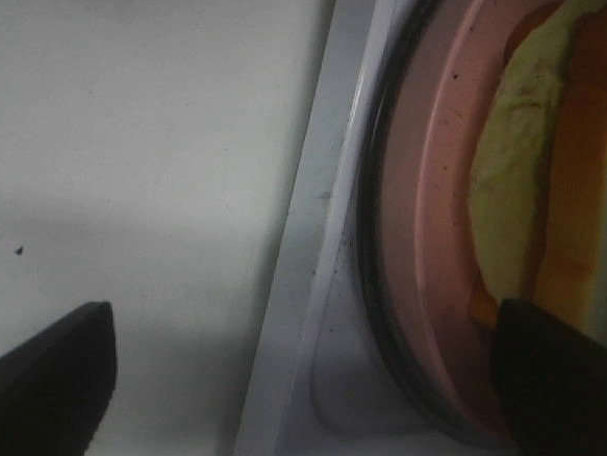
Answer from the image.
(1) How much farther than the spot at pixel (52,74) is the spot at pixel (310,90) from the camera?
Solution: Around 5 centimeters, I think.
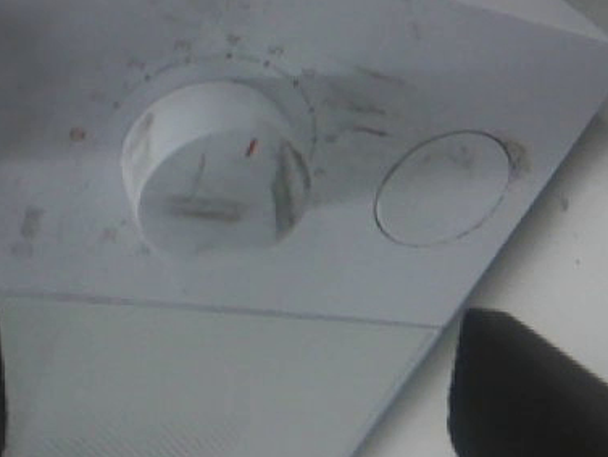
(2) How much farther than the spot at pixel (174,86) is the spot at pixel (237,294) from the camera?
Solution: Around 4 centimeters, I think.
